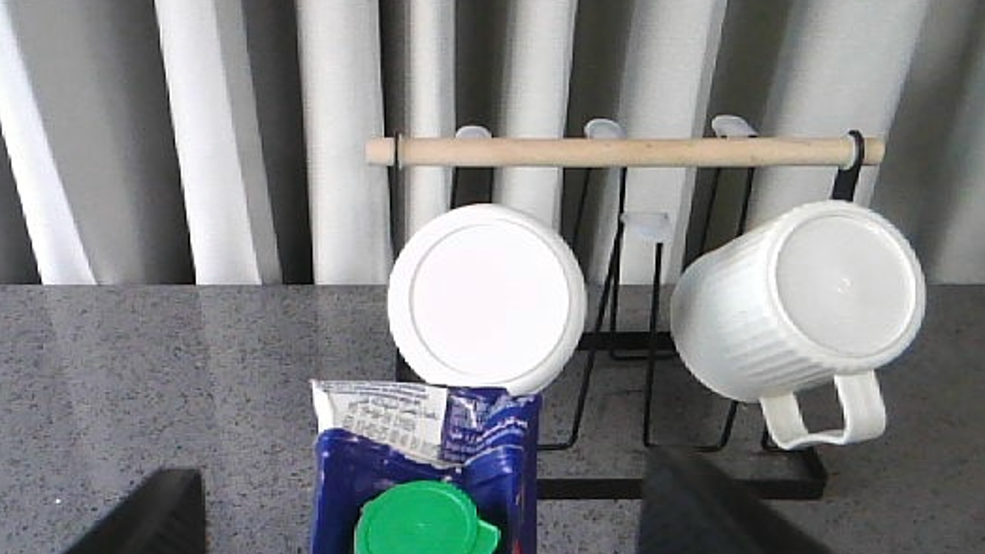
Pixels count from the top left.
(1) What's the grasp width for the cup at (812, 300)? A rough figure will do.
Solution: 11cm
